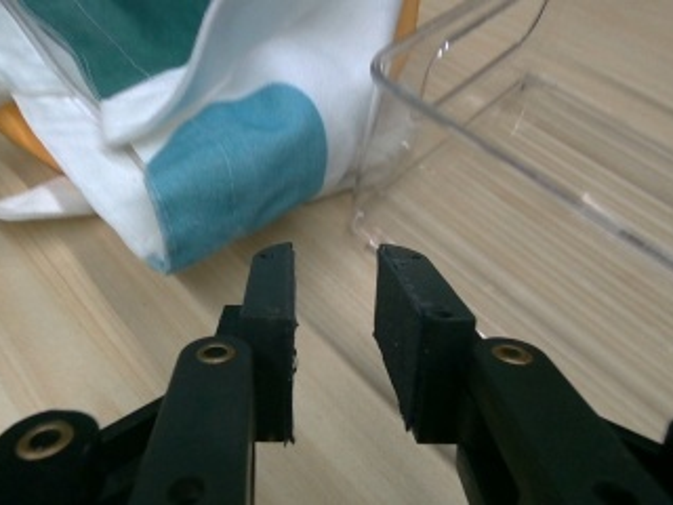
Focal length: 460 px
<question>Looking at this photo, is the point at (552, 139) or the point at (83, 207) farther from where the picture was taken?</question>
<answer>The point at (552, 139)</answer>
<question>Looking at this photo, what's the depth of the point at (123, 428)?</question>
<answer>0.065 m</answer>
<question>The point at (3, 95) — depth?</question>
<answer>0.187 m</answer>
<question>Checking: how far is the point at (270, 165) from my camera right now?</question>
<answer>0.142 m</answer>
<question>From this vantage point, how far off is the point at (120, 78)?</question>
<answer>0.193 m</answer>
